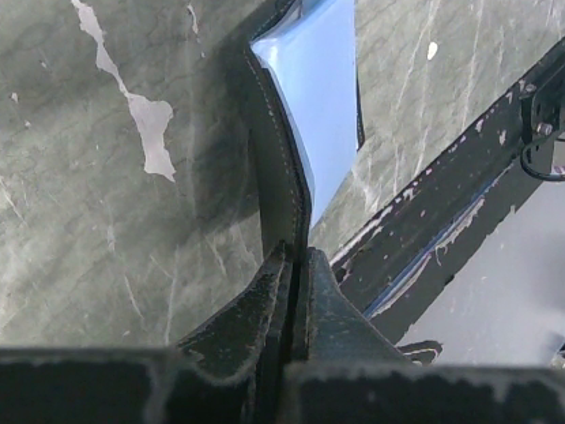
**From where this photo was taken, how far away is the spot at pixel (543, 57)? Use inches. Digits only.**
15.7

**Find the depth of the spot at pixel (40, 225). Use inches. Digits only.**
7.5

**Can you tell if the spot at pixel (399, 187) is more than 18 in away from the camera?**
no

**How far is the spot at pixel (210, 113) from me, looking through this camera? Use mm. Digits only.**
219

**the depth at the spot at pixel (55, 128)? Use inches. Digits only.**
7.2

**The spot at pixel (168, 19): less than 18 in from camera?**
yes

